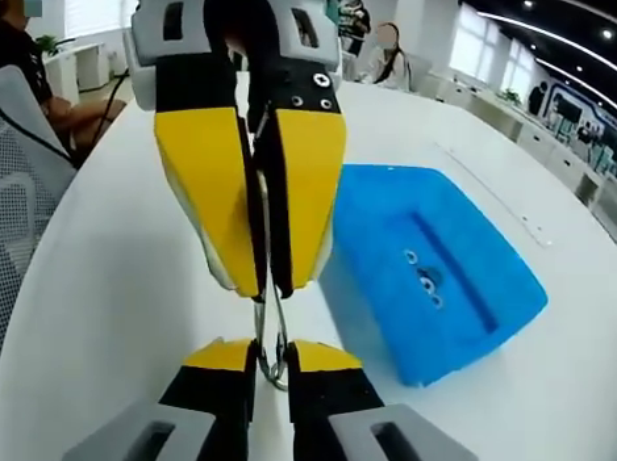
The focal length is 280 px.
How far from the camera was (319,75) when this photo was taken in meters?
0.076

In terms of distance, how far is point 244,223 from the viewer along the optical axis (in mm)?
62

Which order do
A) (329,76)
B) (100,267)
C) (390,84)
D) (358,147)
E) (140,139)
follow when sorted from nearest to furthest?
1. (329,76)
2. (100,267)
3. (140,139)
4. (358,147)
5. (390,84)

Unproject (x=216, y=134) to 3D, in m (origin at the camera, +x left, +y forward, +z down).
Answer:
(0.021, 0.060, -0.023)

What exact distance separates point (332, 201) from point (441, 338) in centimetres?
9.5

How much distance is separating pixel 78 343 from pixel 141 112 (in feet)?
1.310

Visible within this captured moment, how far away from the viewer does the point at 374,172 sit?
223mm

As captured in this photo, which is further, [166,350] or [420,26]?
[420,26]

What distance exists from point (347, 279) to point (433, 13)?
4.585m

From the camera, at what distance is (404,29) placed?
322.9cm

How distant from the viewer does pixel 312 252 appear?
2.65 inches

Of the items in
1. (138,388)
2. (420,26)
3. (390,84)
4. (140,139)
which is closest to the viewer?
(138,388)

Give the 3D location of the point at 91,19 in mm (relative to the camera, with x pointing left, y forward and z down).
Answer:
(3106, 2220, -3151)

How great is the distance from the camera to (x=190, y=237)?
0.197 m

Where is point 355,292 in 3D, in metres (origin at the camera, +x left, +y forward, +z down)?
(-0.034, 0.190, 0.043)

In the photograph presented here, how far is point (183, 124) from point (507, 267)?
23.1cm

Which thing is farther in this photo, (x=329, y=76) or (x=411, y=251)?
(x=411, y=251)

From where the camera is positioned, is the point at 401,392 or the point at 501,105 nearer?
the point at 401,392

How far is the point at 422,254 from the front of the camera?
0.231 m

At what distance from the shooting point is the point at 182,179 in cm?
5.7

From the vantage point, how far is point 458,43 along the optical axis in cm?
368.7

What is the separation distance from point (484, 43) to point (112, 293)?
635.4cm

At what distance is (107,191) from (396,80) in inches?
91.38
